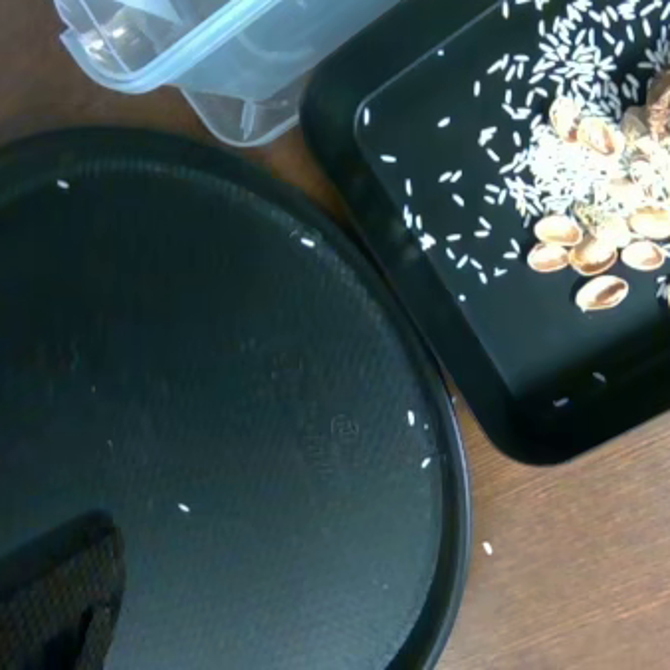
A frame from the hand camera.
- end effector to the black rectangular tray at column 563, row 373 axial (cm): 18.3
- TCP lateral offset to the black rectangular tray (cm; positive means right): +6.2
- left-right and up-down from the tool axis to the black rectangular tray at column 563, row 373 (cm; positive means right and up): [+6.2, -7.6]
